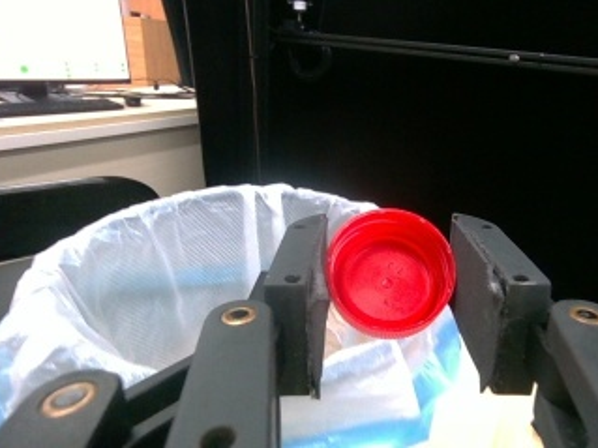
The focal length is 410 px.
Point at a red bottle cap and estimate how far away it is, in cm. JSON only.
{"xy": [388, 272], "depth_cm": 10.3}
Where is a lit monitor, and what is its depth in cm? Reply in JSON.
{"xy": [42, 42], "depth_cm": 141.8}
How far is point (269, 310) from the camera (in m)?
0.070
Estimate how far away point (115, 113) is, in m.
1.457
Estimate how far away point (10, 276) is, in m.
1.020
